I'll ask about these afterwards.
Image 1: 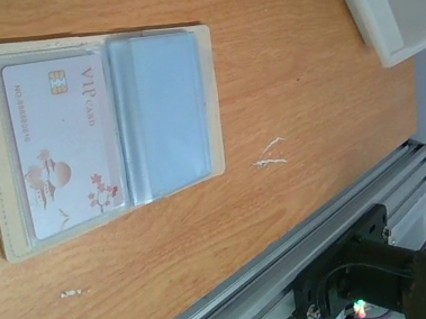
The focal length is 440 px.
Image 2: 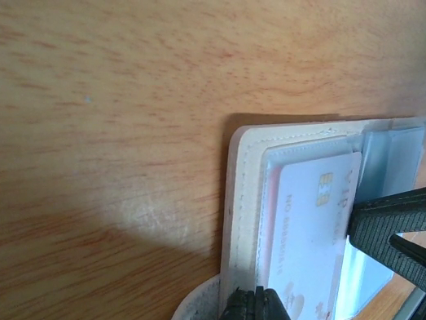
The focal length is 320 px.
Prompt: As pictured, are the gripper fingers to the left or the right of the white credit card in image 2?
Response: left

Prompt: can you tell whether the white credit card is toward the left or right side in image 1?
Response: left

